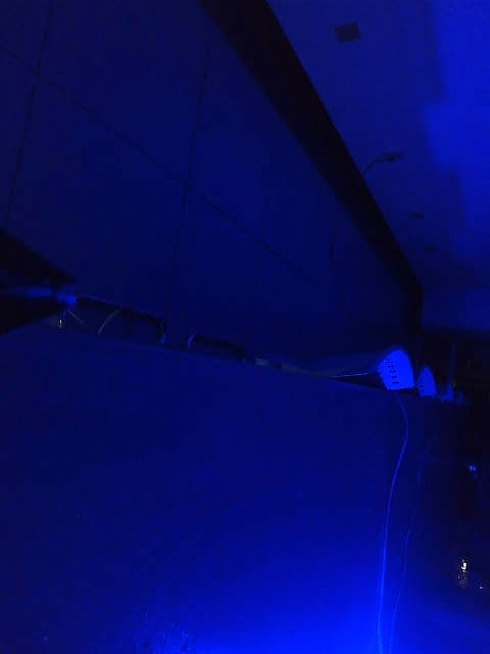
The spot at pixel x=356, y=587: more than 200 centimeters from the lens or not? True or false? false
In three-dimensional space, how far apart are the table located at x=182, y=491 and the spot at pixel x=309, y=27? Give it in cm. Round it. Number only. 210
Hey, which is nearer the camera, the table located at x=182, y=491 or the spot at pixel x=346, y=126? table located at x=182, y=491
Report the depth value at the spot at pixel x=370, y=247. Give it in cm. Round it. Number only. 353
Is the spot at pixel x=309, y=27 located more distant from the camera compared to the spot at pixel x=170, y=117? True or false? true
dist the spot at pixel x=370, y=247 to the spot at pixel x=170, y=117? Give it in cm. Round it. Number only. 231
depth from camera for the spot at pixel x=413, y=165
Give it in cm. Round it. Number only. 281
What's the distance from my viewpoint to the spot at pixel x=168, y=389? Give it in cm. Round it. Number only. 38
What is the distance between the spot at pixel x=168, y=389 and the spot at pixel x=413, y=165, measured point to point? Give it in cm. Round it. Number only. 287
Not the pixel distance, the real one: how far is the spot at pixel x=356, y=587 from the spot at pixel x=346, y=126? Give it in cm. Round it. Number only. 230
